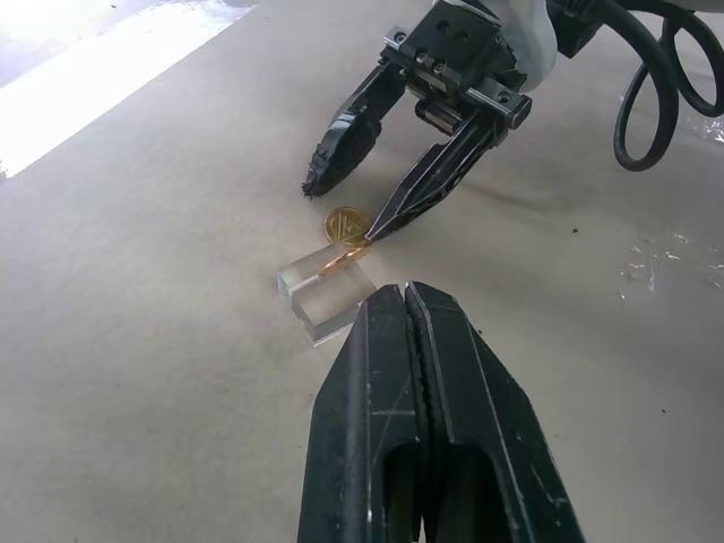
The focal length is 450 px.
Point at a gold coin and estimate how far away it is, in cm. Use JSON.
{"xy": [347, 225], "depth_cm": 20.5}
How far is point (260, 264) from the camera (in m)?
0.19
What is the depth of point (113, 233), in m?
0.19
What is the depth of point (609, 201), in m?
0.23
